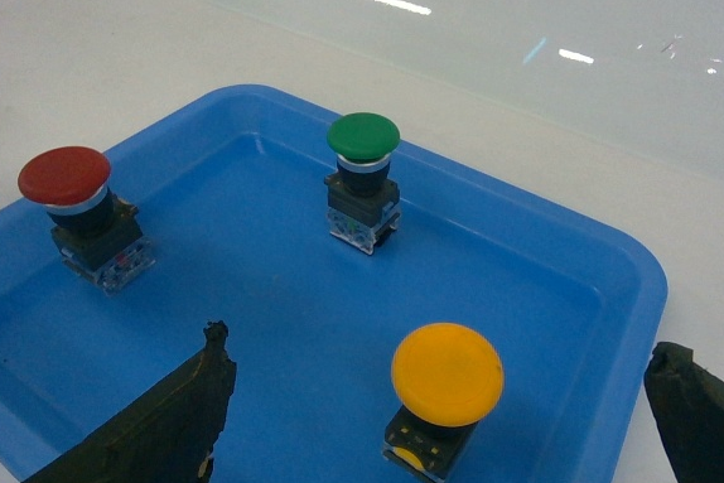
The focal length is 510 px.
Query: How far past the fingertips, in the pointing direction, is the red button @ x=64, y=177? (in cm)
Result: Measured along the approach axis, the fingertips are short of the red button @ x=64, y=177 by 13.8 cm.
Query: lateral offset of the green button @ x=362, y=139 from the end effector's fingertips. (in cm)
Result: With respect to the gripper tips, the lateral displacement of the green button @ x=362, y=139 is 2.7 cm left.
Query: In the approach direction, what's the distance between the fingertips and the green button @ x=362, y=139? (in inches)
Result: The green button @ x=362, y=139 lies ahead of the gripper tips, along the gripper axis, by 6.8 in.
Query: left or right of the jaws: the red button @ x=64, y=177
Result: Aligning the TCP with the red button @ x=64, y=177 requires a shift to the left.
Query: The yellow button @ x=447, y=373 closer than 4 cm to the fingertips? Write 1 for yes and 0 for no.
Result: 0
